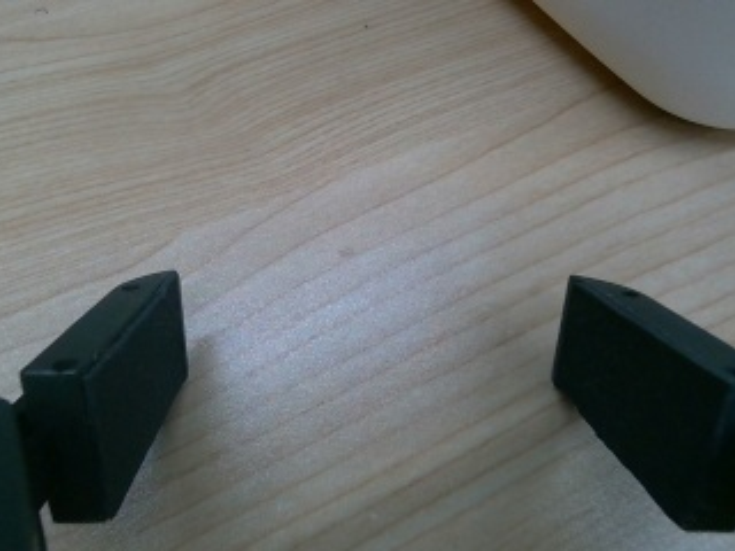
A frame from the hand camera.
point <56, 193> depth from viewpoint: 11.6 centimetres
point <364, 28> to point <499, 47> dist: 4.2 centimetres
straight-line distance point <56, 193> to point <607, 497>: 13.7 centimetres
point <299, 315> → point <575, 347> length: 5.3 centimetres
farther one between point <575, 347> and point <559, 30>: Point <559, 30>
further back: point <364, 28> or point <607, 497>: Point <364, 28>
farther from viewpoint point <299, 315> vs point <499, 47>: Point <499, 47>
